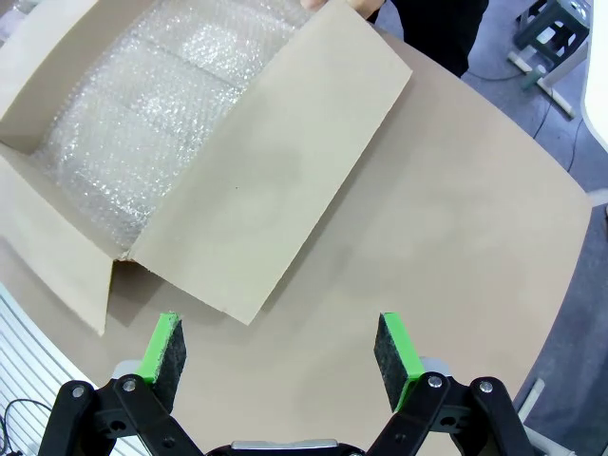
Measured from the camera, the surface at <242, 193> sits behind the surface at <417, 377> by 20.4 centimeters.
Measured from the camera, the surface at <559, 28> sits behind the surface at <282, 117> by 103.5 centimeters.
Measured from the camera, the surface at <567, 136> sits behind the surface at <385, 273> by 101.4 centimeters.
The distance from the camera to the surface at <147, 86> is 37.8 centimeters.
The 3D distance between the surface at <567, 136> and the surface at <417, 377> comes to 195.4 centimeters.
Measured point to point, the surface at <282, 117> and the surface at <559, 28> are 214.8 centimeters apart.
